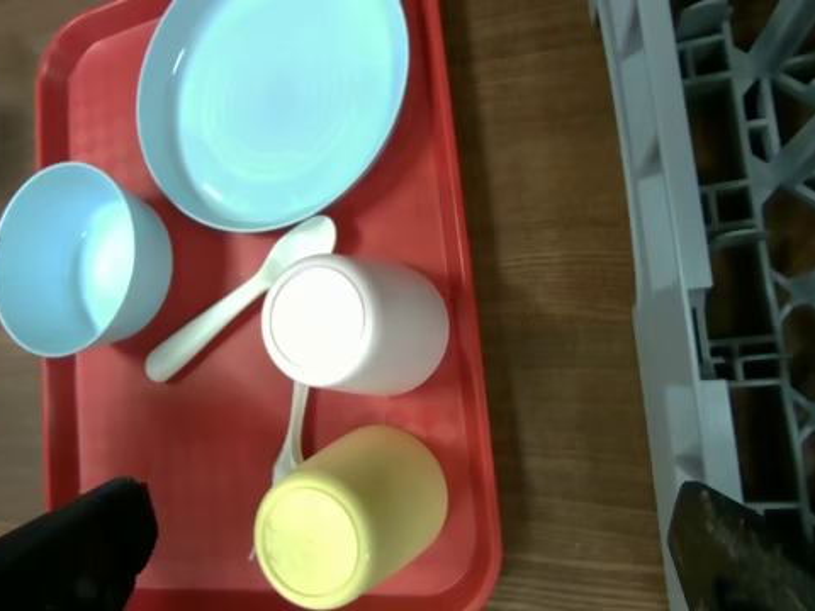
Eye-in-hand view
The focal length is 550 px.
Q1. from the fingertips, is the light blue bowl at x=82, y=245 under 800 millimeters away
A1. yes

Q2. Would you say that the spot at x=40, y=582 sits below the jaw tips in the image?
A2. yes

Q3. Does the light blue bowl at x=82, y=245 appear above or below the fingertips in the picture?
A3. above

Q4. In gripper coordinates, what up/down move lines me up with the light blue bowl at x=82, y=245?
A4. 49 millimeters down

